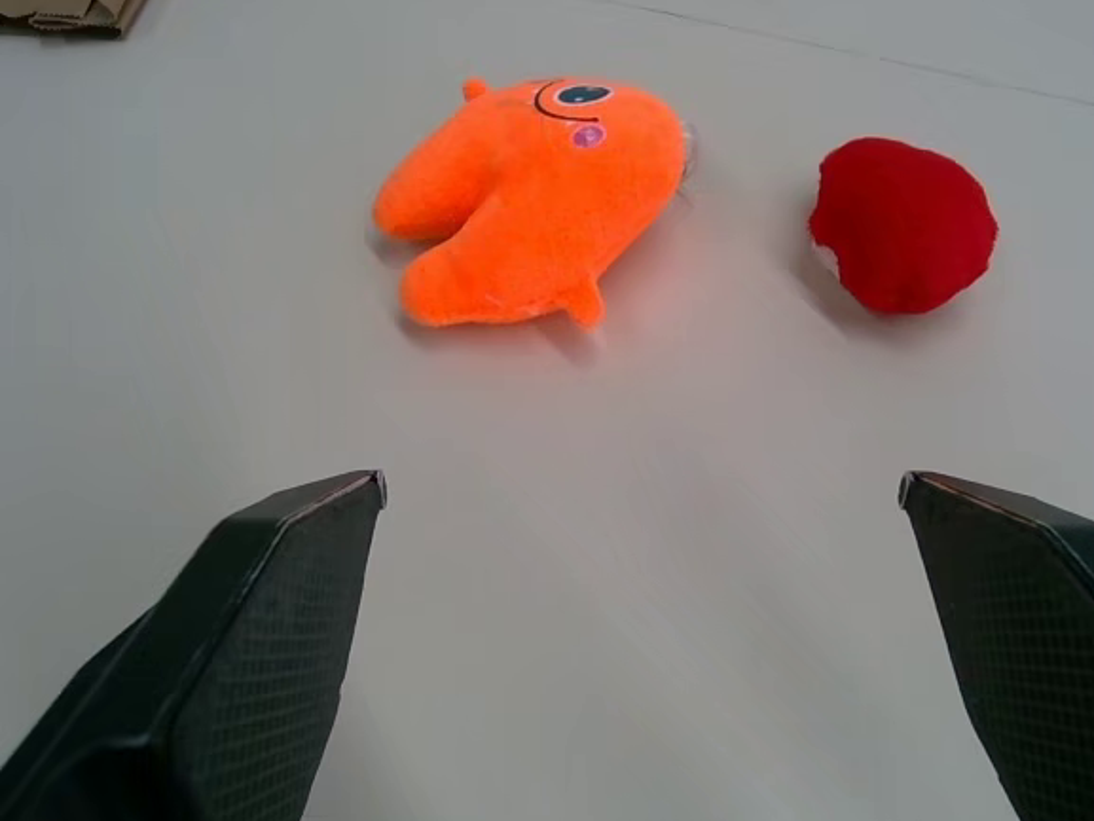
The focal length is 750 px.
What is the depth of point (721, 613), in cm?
20.5
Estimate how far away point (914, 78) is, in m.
0.364
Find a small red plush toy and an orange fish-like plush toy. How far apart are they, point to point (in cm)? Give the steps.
Small red plush toy: pixel (903, 217), depth ~ 24.7 cm
Orange fish-like plush toy: pixel (545, 175), depth ~ 25.4 cm
Difference in the image plane ~ 12.0 cm
Depth difference = 25.4 - 24.7 = 0.7 cm
Total distance = sqrt(difference in the image plane**2 + depth difference**2) = sqrt(12.0**2 + 0.7**2) = 12.0 cm
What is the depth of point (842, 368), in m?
0.260
